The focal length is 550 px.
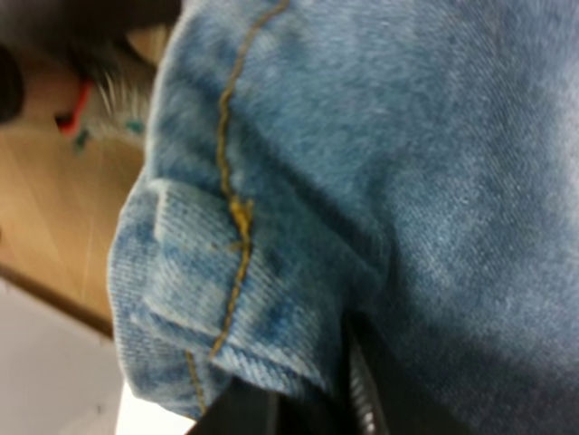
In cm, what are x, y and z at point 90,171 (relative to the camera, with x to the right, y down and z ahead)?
(-40.3, -10.1, 110.3)

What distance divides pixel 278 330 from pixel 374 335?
0.023m

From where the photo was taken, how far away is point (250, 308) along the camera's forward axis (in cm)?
9.2

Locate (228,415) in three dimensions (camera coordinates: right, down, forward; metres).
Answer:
(-0.010, 0.029, 0.082)

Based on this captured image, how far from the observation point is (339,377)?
0.097 metres

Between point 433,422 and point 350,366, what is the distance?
25 mm

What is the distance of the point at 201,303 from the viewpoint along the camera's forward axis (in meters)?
0.093

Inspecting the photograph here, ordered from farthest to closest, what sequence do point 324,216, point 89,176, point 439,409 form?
point 89,176, point 324,216, point 439,409

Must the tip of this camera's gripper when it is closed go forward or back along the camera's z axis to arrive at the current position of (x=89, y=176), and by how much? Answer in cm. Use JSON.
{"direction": "forward", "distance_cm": 98.3}

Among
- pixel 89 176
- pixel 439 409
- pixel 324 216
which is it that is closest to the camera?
pixel 439 409

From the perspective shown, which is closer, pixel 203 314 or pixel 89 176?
pixel 203 314

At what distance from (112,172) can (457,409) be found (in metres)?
1.043

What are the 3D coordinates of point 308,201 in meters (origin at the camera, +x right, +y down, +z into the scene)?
(0.003, -0.004, 0.114)

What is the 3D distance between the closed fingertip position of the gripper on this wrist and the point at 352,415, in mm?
30

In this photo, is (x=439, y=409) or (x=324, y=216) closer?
(x=439, y=409)

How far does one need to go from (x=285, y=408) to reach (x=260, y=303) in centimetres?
1.7

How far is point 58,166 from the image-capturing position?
1.134m

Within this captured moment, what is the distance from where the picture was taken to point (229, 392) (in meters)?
0.088

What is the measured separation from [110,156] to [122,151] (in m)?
0.029

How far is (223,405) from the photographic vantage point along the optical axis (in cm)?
8.5

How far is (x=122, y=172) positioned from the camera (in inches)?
42.38

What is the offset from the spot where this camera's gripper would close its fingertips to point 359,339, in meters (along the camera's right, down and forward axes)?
(0.009, -0.008, -0.020)

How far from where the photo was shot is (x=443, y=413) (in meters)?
0.081

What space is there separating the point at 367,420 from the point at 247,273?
30 millimetres

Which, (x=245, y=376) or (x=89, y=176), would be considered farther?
(x=89, y=176)

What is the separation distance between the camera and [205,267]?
0.092m
